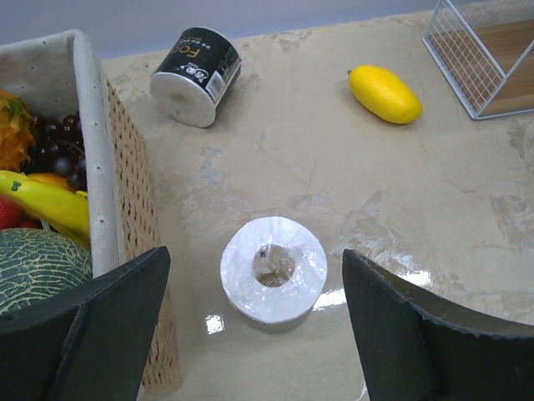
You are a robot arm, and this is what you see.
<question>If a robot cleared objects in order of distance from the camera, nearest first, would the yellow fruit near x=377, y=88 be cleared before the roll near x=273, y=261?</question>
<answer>No.</answer>
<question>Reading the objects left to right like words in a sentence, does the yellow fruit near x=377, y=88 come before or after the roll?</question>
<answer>After.</answer>
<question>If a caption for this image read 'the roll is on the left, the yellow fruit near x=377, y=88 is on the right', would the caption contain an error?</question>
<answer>No.</answer>
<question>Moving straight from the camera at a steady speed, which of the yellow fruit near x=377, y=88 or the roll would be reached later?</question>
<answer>The yellow fruit.</answer>
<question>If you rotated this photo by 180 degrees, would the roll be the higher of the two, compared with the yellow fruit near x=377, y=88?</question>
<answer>Yes.</answer>
